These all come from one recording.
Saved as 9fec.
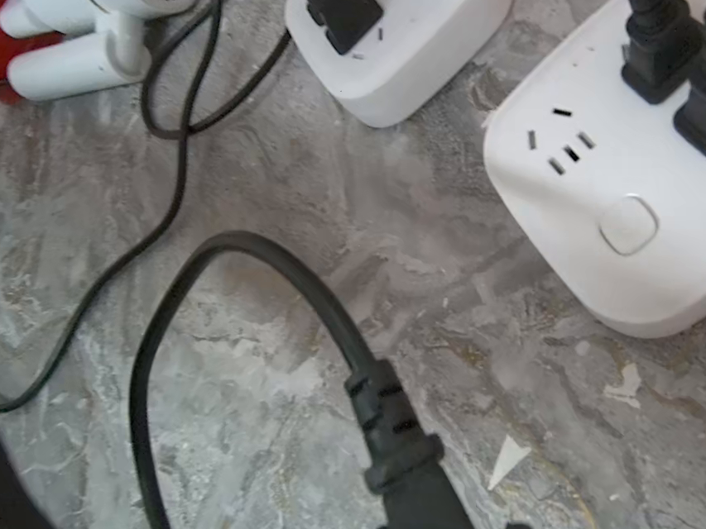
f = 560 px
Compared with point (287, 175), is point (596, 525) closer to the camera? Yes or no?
Yes.
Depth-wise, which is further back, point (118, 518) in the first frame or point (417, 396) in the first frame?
point (118, 518) in the first frame
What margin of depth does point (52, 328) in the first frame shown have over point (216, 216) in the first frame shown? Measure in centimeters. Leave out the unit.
6.2
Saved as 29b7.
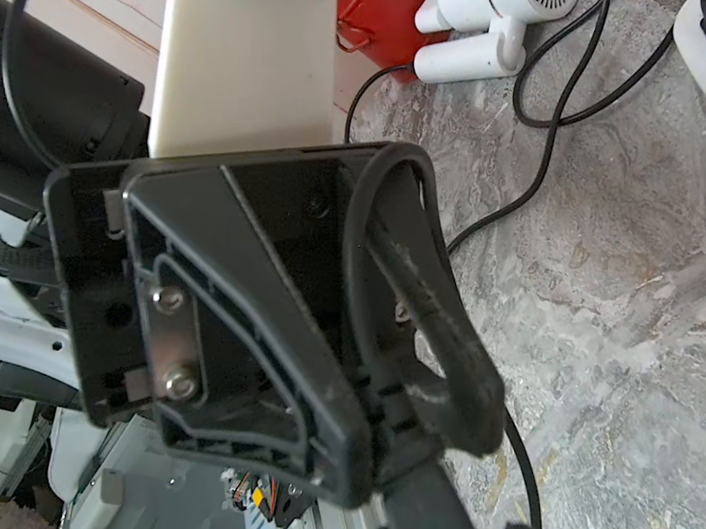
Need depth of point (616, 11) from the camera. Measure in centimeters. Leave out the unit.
35.9
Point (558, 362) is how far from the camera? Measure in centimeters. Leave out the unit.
30.1
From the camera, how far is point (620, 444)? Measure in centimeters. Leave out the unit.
25.3
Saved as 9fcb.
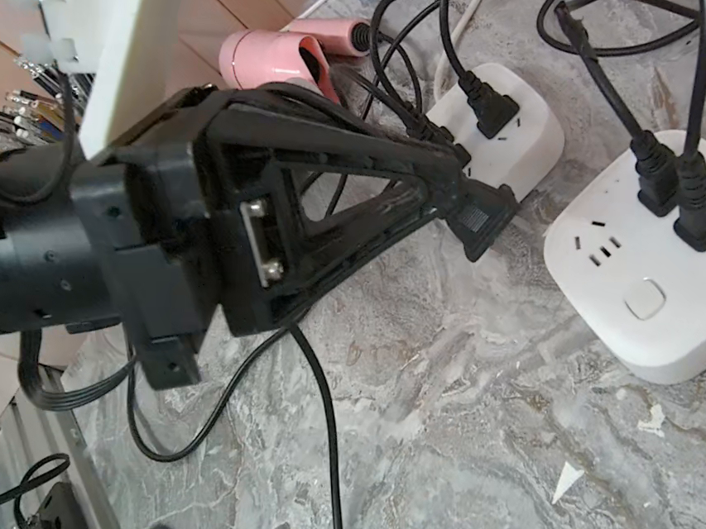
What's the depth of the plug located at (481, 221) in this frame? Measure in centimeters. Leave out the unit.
20.7
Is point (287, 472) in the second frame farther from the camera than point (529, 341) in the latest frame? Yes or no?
No.
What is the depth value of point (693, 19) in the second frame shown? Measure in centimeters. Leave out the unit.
26.4
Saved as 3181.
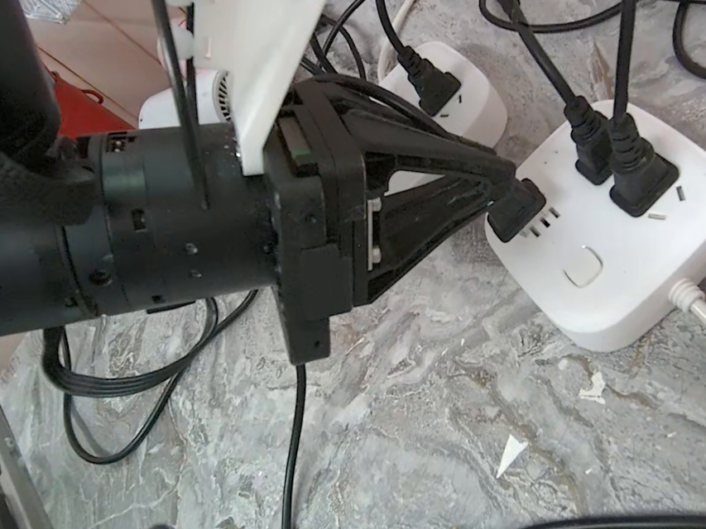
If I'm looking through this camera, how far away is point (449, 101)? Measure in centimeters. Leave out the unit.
33.7
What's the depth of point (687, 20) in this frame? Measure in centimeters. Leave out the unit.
28.3
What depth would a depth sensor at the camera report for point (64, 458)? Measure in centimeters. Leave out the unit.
51.4
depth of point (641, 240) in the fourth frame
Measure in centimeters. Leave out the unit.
22.1
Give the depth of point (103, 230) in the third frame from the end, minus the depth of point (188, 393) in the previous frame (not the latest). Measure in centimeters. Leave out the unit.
-35.8
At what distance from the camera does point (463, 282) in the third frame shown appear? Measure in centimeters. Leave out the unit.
35.0
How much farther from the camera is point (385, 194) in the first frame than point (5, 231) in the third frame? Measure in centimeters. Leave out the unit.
7.5
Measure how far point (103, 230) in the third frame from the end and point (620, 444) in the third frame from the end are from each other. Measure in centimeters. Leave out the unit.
23.2
